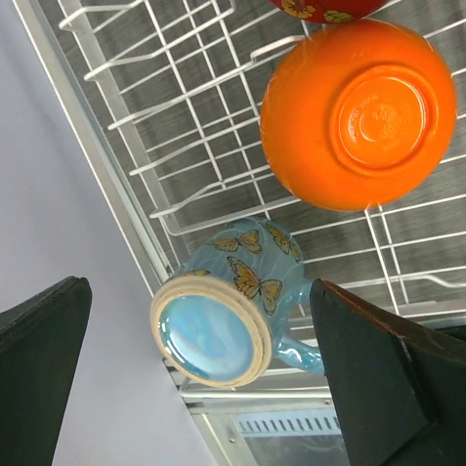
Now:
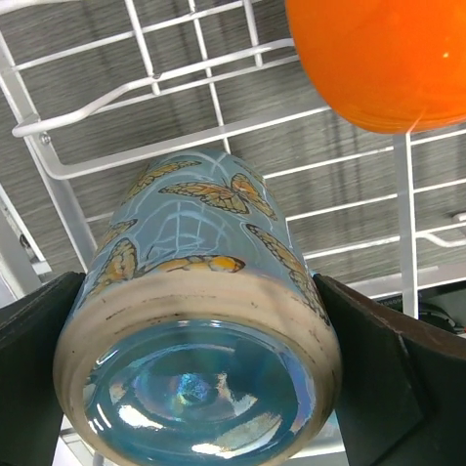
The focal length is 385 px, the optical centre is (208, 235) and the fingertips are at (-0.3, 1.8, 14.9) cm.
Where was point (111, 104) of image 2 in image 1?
[201, 195]
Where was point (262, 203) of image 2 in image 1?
[254, 245]
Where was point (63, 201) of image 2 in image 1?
[179, 248]
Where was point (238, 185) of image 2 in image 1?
[245, 236]
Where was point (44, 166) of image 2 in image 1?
[167, 230]
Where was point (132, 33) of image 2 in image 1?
[209, 160]
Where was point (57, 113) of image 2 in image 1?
[176, 201]
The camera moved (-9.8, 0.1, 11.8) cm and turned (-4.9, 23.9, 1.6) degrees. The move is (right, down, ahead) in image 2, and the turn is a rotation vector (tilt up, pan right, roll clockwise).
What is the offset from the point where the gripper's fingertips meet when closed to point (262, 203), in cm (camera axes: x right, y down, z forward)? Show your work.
In image 1: (254, 245)
Lens distortion: small
With the camera's turn undone = (254, 245) rotated by (4.9, -23.9, -1.6) degrees = (89, 212)
Parallax in x = 89 - 262 = -173 px
Pixels from centre = 89 - 208 = -119 px
Depth = (focal length * move right - pixels from centre * move ahead) / parallax = (385 * (-9.8) - (-119) * 11.8) / (-173) = (-3773 - (-1404.2)) / (-173) = -2368.8 / (-173) = 13.7 cm
Right of the camera = (x - centre x) * depth / focal length = (262 - 208) * 13.7 / 385 = 1.9 cm
Down from the camera = (y - centre y) * depth / focal length = (203 - 235) * 13.7 / 385 = -1.1 cm
From the fingertips = (right, down, depth) - fingertips = (1.9, -1.1, 13.7) - (-0.3, 1.8, 14.9) = (2.2, -2.9, -1.2) cm
If I closed now, would that point be between the fingertips? no
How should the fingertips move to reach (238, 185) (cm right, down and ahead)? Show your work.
In image 1: (245, 236)
Lens distortion: small
With the camera's turn undone = (245, 236) rotated by (4.9, -23.9, -1.6) degrees = (79, 203)
Parallax in x = 79 - 238 = -159 px
Pixels from centre = 79 - 208 = -129 px
Depth = (focal length * move right - pixels from centre * move ahead) / parallax = (385 * (-9.8) - (-129) * 11.8) / (-159) = (-3773 - (-1522.2)) / (-159) = -2250.8 / (-159) = 14.2 cm
Right of the camera = (x - centre x) * depth / focal length = (238 - 208) * 14.2 / 385 = 1.1 cm
Down from the camera = (y - centre y) * depth / focal length = (185 - 235) * 14.2 / 385 = -1.8 cm
From the fingertips = (right, down, depth) - fingertips = (1.1, -1.8, 14.2) - (-0.3, 1.8, 14.9) = (1.4, -3.6, -0.7) cm
If I closed now, would that point be between the fingertips? no
